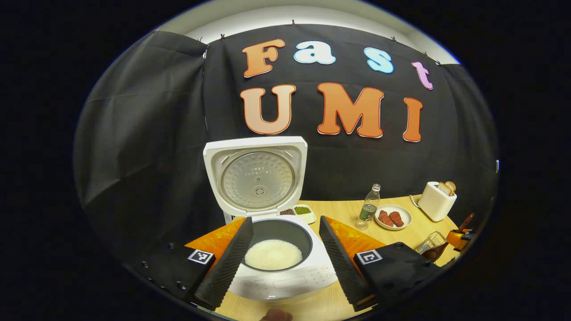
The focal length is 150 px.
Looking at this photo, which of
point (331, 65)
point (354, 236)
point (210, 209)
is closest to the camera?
point (354, 236)

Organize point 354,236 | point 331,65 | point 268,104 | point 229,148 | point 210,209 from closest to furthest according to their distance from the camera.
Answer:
point 354,236
point 229,148
point 331,65
point 268,104
point 210,209

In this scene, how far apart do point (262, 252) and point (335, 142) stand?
0.61 metres

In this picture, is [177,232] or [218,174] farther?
[177,232]

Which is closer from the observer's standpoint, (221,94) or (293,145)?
(293,145)

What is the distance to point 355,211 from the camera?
0.59 meters

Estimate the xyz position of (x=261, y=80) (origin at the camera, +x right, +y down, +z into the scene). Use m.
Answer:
(-0.138, -0.535, 0.669)

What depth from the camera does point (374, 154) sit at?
623 millimetres

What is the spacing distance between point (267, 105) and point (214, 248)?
0.77 metres

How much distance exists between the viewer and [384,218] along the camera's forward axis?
0.47 metres

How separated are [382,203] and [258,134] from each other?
2.739 ft

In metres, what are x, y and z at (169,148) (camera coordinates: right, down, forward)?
(-0.608, -0.088, 0.562)

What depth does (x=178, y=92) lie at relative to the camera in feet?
1.77

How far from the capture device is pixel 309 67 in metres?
0.56

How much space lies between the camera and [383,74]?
45.3 cm

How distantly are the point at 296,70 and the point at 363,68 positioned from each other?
0.35 metres

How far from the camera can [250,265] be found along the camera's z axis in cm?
29.2

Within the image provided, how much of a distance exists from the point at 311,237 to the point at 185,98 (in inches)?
38.61

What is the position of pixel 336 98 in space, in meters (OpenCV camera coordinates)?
(0.241, -0.349, 0.582)

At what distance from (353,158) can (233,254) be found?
703mm

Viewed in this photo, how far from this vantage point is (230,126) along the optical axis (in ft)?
2.83

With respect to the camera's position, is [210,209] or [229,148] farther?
[210,209]

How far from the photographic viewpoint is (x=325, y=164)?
71.6 centimetres
